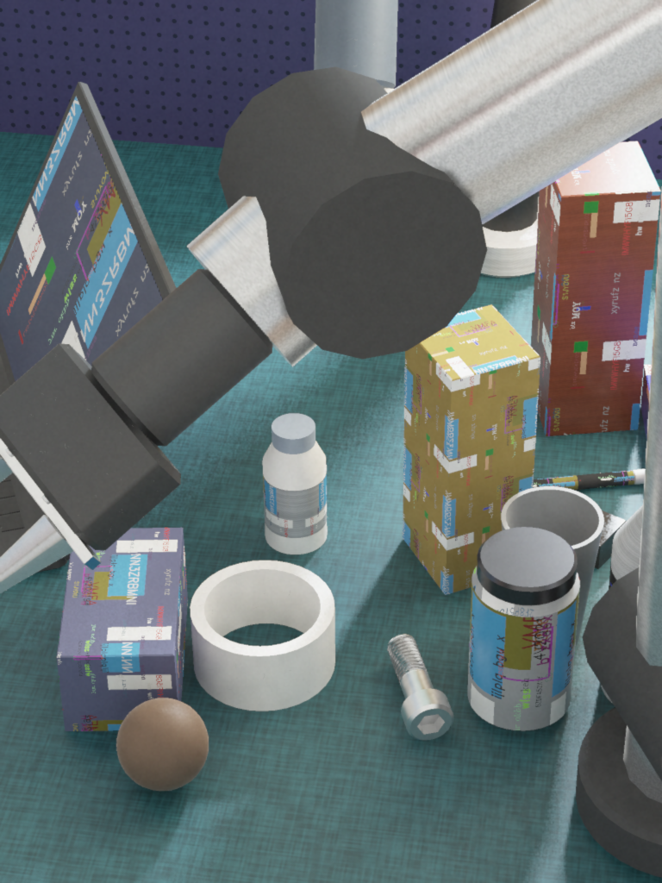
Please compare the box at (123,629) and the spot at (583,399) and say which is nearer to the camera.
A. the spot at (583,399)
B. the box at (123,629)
B. the box at (123,629)
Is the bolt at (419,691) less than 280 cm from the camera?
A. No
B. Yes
B. Yes
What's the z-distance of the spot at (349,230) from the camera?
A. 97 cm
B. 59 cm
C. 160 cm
A. 97 cm
